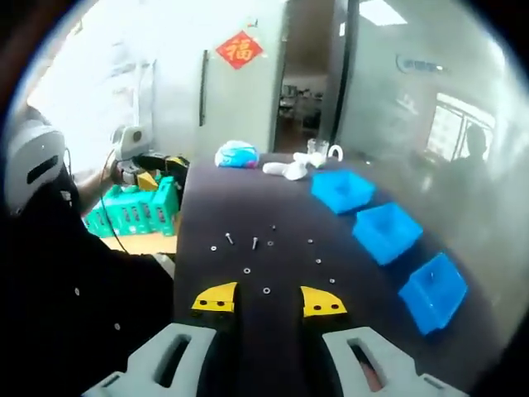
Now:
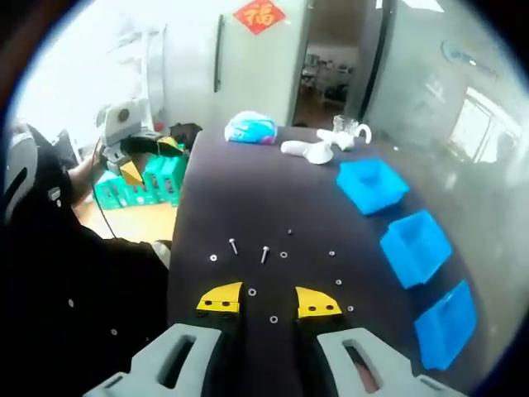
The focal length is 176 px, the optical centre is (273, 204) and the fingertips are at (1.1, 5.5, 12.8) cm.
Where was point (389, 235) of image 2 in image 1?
[360, 223]
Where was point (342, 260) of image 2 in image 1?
[322, 249]
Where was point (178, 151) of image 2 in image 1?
[183, 169]
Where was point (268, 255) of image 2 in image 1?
[258, 244]
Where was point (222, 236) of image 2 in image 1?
[220, 236]
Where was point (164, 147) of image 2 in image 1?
[172, 165]
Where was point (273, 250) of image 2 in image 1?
[262, 240]
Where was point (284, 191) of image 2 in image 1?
[268, 201]
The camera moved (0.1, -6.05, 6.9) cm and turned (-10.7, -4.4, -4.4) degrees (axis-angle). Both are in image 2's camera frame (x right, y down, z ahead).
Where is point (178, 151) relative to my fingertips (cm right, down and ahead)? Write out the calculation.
Match in image 1: (183, 169)
Lens distortion: large, but it mostly cancels out here
With the camera's turn undone = (183, 169) rotated by (10.7, 4.4, 4.4) degrees = (199, 128)
Shift in y = 128 - 151 = -23 px
Pixels from centre = 128 - 204 = -76 px
Depth = (focal length × move down - pixels from centre × move ahead) / shift = (176 × (-6.05) - (-76) × 6.9) / (-23) = (-1064.8 - (-524.4)) / (-23) = -540.4 / (-23) = 23.5 cm
Right of the camera ≈ -14.9 cm
Down from the camera ≈ -8.2 cm
Offset = (right, down, depth) - fingertips = (-14.9, -8.2, 23.5) - (1.1, 5.5, 12.8) = (-16.0, -13.7, 10.7) cm
Between the fingers? no
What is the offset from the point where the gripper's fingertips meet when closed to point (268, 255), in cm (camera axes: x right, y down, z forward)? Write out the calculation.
Match in image 1: (258, 244)
Lens distortion: small
With the camera's turn undone = (258, 244) rotated by (10.7, 4.4, 4.4) degrees = (270, 210)
Shift in y = 210 - 255 = -45 px
Pixels from centre = 210 - 204 = 6 px
Depth = (focal length × move down - pixels from centre × move ahead) / shift = (176 × (-6.05) - 6 × 6.9) / (-45) = (-1064.8 - 41.4) / (-45) = -1106.2 / (-45) = 24.6 cm
Right of the camera ≈ -0.8 cm
Down from the camera ≈ 7.5 cm
Offset = (right, down, depth) - fingertips = (-0.8, 7.5, 24.6) - (1.1, 5.5, 12.8) = (-1.9, 2.0, 11.8) cm
Between the fingers? no
